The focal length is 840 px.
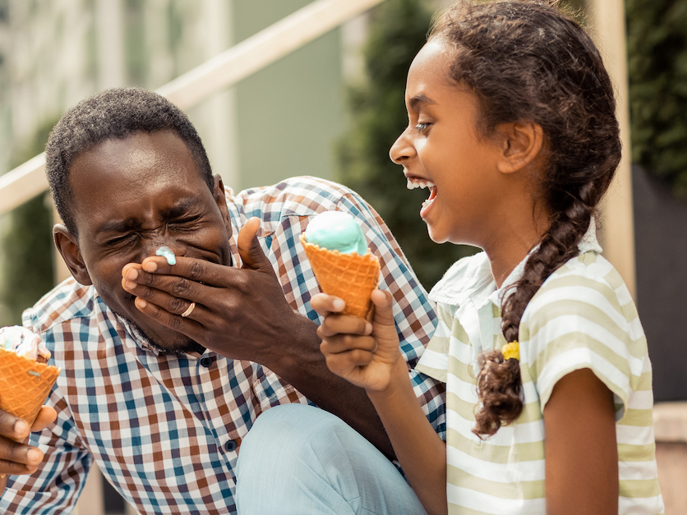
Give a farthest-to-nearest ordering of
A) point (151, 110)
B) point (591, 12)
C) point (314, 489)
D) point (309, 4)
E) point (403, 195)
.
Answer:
point (309, 4), point (403, 195), point (591, 12), point (151, 110), point (314, 489)

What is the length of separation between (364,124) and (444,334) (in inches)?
102

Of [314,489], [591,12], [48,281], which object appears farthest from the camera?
[48,281]

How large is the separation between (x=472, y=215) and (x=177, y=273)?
578mm

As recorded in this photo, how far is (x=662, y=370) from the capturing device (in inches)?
108

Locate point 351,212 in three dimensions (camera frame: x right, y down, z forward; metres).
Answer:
(0.02, -0.11, 1.98)

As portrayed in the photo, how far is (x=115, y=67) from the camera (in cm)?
1176

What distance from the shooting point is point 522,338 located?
1.47 m

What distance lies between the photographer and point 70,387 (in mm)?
2039

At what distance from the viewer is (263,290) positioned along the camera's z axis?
5.35 ft

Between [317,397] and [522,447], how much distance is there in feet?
1.45

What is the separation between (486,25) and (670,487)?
155 cm

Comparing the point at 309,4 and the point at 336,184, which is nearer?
the point at 336,184

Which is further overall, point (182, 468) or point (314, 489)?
point (182, 468)

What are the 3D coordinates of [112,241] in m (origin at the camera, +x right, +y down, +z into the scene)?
(-0.49, -0.03, 1.79)

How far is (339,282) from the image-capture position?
140 centimetres

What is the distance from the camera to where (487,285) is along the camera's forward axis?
1.73m

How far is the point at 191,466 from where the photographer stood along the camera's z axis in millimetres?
1983

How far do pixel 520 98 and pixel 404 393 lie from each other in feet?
1.93

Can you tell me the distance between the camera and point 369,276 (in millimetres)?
1413

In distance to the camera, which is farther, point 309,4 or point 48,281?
point 309,4

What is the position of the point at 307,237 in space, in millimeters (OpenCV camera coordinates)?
(-64, -35, 1512)

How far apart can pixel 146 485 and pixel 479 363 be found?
3.03ft
